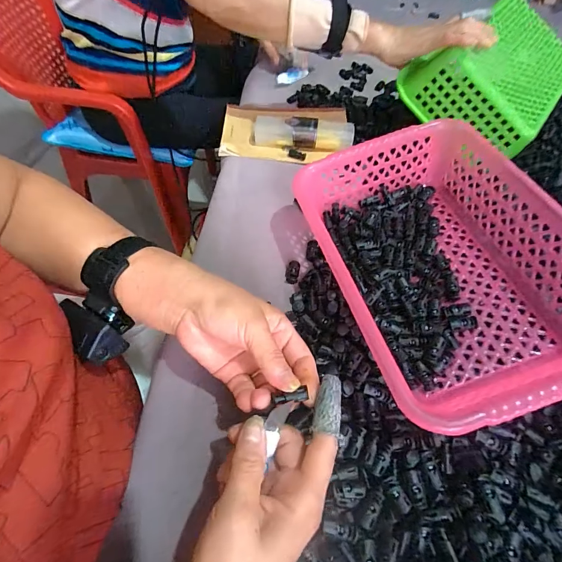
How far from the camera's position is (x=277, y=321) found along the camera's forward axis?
29.2 centimetres

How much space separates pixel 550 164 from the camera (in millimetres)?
481

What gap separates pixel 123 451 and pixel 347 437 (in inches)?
7.40

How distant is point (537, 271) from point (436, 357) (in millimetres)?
140

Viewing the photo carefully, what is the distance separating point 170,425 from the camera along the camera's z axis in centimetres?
30.9

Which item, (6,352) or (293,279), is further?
(293,279)

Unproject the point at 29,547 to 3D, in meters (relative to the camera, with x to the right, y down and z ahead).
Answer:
(-0.124, 0.131, 0.170)

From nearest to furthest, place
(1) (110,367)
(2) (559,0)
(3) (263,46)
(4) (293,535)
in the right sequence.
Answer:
(4) (293,535), (1) (110,367), (3) (263,46), (2) (559,0)

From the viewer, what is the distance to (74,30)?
65.1 centimetres

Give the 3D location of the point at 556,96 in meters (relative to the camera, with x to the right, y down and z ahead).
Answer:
(0.394, -0.264, 0.491)

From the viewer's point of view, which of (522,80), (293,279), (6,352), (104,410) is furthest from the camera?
(522,80)

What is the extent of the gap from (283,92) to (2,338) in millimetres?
666

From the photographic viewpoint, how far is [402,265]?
0.387 meters

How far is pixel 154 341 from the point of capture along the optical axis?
1.395 feet

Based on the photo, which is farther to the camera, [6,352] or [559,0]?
[559,0]

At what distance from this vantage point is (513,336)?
338 mm

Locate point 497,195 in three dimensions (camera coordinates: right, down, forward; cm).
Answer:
(23.3, -9.3, 37.1)

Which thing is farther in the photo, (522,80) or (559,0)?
(559,0)

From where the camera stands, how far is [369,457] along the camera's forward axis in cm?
28.3

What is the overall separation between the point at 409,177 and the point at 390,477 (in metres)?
0.344

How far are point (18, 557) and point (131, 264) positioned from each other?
0.609ft

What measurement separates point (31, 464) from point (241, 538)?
0.123 meters

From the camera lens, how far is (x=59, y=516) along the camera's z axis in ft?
0.616
